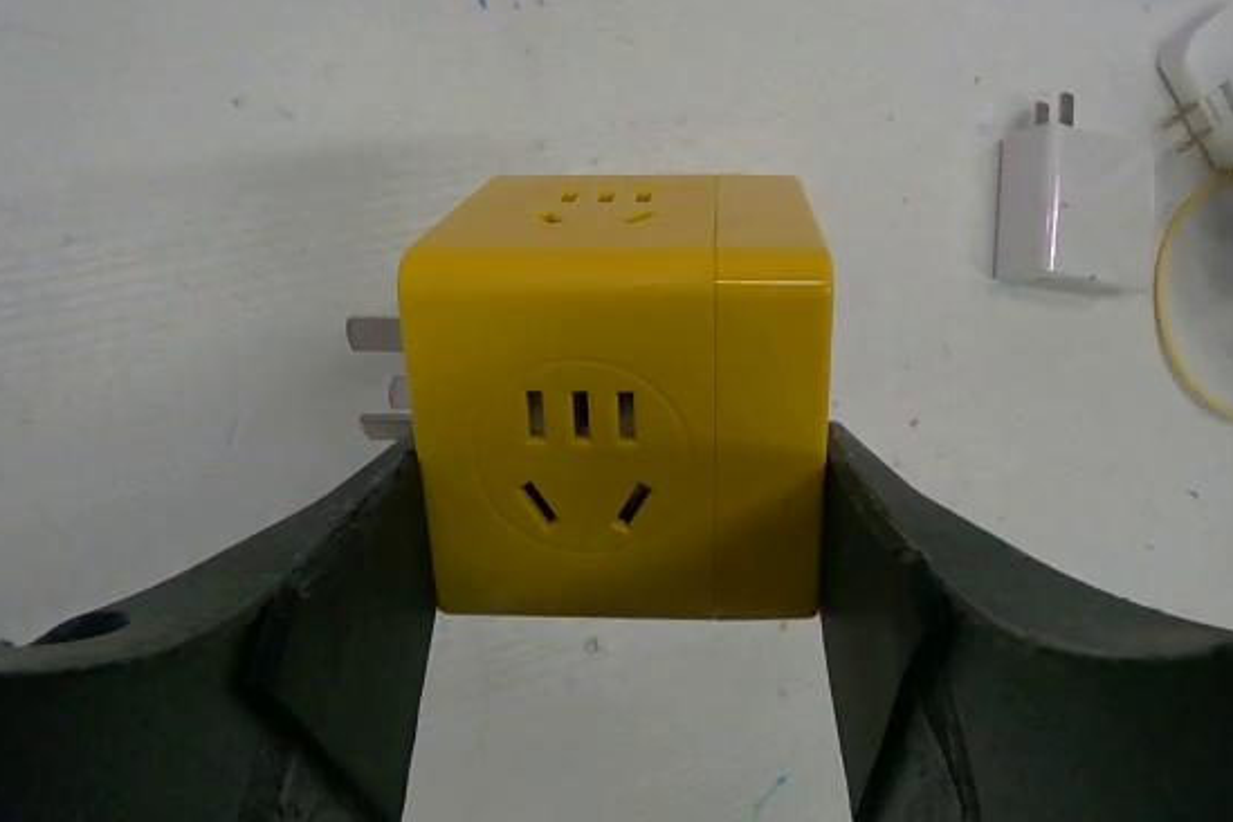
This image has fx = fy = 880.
Prompt: If the hand sits mid-frame, which side of it, right or left, has less room to spare because of the white plug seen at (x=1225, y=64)?
Response: right

Prompt: Which fits the blank to make this true, farther from or closer to: 'the white plug is ___ the camera than the yellow cube seen at (x=616, y=338)'?
Response: farther from

Prompt: If the yellow cube seen at (x=616, y=338) stays put and the white plug is nudged so they touch, which way is the white plug nudged, right or left, as the camera sees it?
Response: left

Prompt: At a constant speed, which of the white plug or the yellow cube seen at (x=616, y=338) would the camera reach sooner if heading straight for it?
Response: the yellow cube

